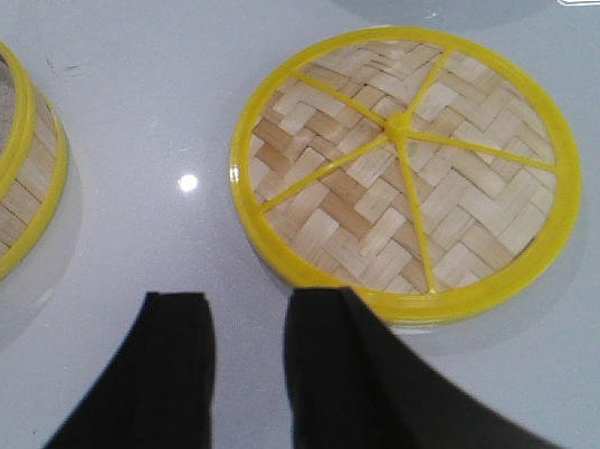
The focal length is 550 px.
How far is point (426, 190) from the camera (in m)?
0.332
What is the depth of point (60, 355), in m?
0.348
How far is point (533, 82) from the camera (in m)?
0.377
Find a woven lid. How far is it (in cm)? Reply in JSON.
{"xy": [405, 166], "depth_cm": 33.7}
